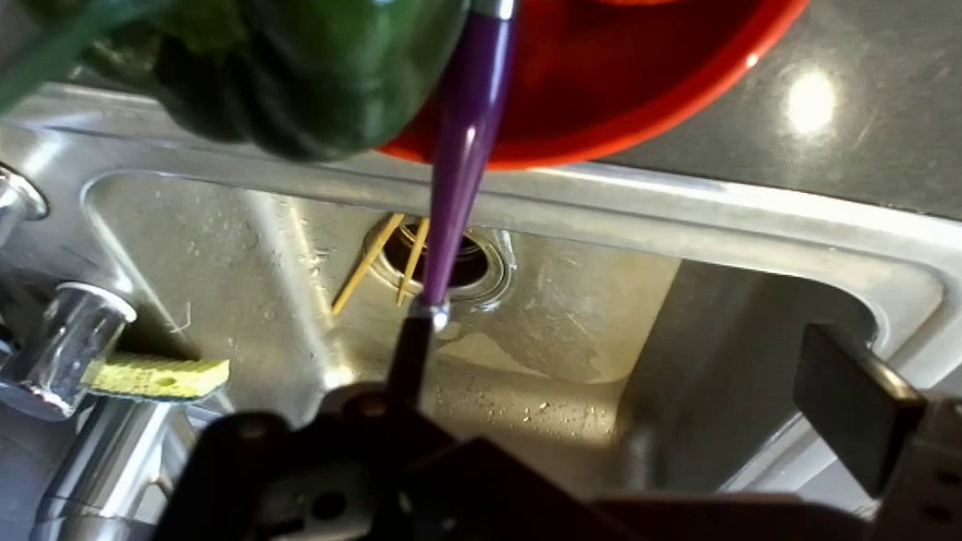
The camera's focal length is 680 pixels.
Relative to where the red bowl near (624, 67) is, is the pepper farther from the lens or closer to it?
closer
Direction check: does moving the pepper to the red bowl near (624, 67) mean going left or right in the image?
right
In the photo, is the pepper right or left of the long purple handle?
left
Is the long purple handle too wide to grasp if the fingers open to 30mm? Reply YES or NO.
NO
